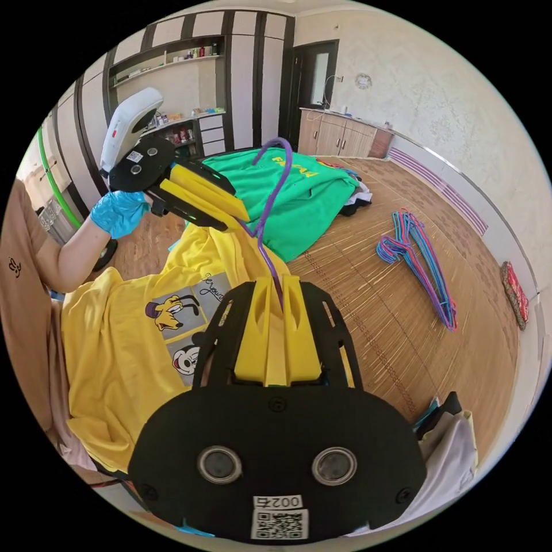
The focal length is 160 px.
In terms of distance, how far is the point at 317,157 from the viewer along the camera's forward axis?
1.14m

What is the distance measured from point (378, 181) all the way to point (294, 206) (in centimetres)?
98.0

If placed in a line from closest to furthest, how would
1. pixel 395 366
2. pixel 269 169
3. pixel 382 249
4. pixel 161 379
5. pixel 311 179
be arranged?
pixel 161 379
pixel 395 366
pixel 382 249
pixel 311 179
pixel 269 169

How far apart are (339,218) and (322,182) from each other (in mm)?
166

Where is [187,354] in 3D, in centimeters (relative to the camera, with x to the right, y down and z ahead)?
(-20.7, 17.5, 31.1)

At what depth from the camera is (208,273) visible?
1.305ft

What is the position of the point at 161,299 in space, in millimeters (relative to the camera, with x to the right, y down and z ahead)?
(-306, 57, 355)

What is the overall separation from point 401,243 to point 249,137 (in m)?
4.01

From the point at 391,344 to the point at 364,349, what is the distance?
0.09 meters

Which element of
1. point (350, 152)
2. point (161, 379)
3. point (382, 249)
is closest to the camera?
point (161, 379)

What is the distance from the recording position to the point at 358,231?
1.934 ft

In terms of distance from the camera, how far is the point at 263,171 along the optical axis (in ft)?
2.25

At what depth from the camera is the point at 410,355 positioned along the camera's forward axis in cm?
33.8

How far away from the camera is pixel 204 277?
1.302 ft

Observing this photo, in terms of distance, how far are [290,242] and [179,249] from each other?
343 millimetres

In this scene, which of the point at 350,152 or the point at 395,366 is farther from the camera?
the point at 350,152

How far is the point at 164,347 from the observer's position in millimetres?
301

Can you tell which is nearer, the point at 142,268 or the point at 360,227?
the point at 360,227

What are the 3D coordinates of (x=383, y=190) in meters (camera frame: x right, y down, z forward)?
(0.756, -0.624, 0.901)

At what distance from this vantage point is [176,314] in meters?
0.35

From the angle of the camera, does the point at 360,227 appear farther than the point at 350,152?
No

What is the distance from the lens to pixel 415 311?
41.4 cm

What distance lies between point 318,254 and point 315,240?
0.190 ft
